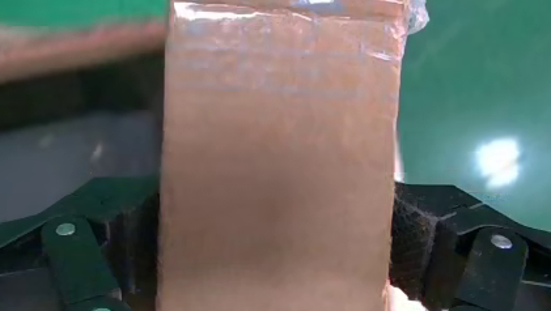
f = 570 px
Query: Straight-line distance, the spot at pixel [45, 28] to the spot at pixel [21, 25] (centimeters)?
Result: 1.9 centimeters
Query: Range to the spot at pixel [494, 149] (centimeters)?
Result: 64.4 centimeters
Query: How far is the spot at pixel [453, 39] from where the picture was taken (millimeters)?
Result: 617 millimeters
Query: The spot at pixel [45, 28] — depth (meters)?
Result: 0.469 meters
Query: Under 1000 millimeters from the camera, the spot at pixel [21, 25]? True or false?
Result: true
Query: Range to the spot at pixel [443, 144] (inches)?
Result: 24.6 inches
